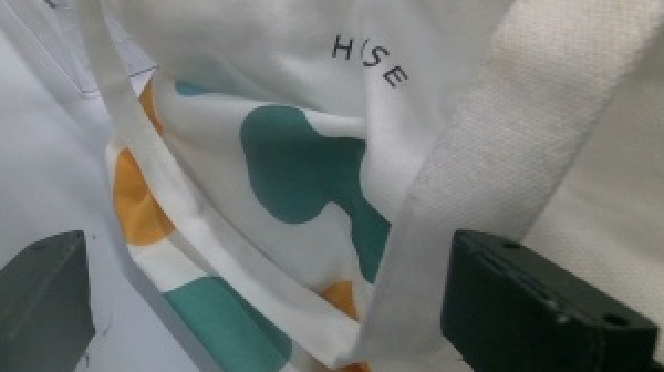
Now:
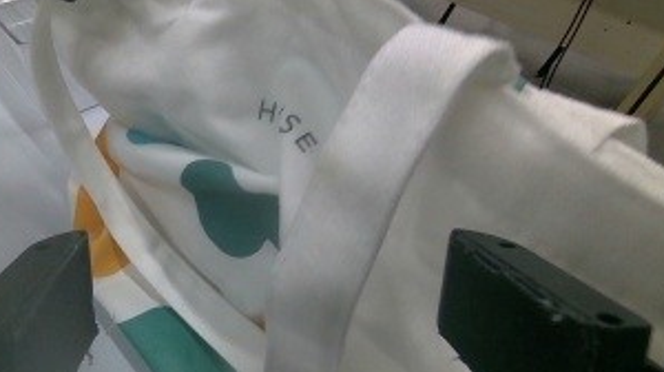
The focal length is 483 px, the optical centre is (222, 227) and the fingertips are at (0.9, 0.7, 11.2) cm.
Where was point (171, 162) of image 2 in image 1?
[229, 111]
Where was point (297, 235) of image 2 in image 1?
[450, 146]
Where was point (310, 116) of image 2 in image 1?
[399, 48]
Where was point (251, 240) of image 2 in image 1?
[310, 201]
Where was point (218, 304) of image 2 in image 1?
[271, 272]
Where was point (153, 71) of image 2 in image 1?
[214, 6]
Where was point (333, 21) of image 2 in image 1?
out of view
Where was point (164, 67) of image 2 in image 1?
[227, 0]
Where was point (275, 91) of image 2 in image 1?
[353, 25]
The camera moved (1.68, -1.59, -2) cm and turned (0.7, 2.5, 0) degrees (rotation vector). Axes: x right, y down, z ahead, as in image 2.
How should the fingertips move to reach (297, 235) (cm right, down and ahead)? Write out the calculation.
Same point in image 1: (450, 146)
Lens distortion: small
Corrected for the turn = (450, 146) rotated by (-0.7, -2.5, 0) degrees = (424, 154)
Shift in x = 424 − 297 = 127 px
Pixels from centre = 424 − 222 = 202 px
Depth = (focal length × move right − pixels from centre × move ahead) ÷ shift = (483 × 1.68 − 202 × (-2)) ÷ 127 = (811.44 − (-404)) ÷ 127 = 1215.44 ÷ 127 = 9.6 cm
Right of the camera = (x − centre x) × depth ÷ focal length = (297 − 222) × 9.6 ÷ 483 = 1.5 cm
Down from the camera = (y − centre y) × depth ÷ focal length = (235 − 227) × 9.6 ÷ 483 = 0.2 cm
From the fingertips = (right, down, depth) − fingertips = (1.5, 0.2, 9.6) − (0.9, 0.7, 11.2) = (0.6, -0.5, -1.6) cm
If I closed now, would that point be between the fingertips? yes
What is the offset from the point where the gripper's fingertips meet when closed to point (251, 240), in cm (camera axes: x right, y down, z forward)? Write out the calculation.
Same point in image 1: (310, 201)
Lens distortion: small
Corrected for the turn = (310, 201) rotated by (-0.7, -2.5, 0) degrees = (288, 207)
Shift in x = 288 − 251 = 37 px
Pixels from centre = 288 − 222 = 66 px
Depth = (focal length × move right − pixels from centre × move ahead) ÷ shift = (483 × 1.68 − 66 × (-2)) ÷ 37 = (811.44 − (-132)) ÷ 37 = 943.44 ÷ 37 = 25.5 cm
Right of the camera = (x − centre x) × depth ÷ focal length = (251 − 222) × 25.5 ÷ 483 = 1.5 cm
Down from the camera = (y − centre y) × depth ÷ focal length = (240 − 227) × 25.5 ÷ 483 = 0.7 cm
From the fingertips = (right, down, depth) − fingertips = (1.5, 0.7, 25.5) − (0.9, 0.7, 11.2) = (0.6, 0.0, 14.3) cm
If I closed now, would that point be between the fingertips? no
